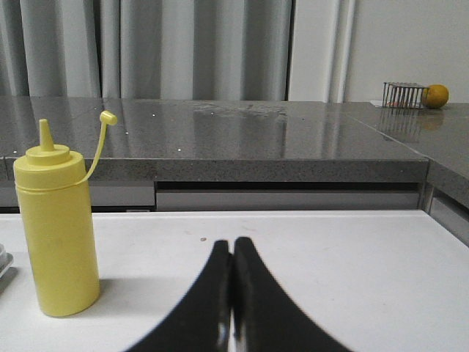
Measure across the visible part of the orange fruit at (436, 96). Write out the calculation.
True span: about 6.4 cm
Endpoints: (426, 96), (448, 96)
Apparent span = 448 - 426 = 22 px
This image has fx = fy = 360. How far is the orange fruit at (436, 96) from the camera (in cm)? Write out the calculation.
Depth = focal length * true span / apparent span = 360 * 6.4 / 22 = 104.7 cm
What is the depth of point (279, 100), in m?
1.21
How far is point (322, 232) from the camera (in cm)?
55.6
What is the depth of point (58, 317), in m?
0.37
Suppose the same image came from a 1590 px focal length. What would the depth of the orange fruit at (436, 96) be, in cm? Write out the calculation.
Depth = focal length * true span / apparent span = 1590 * 6.4 / 22 = 462.5 cm
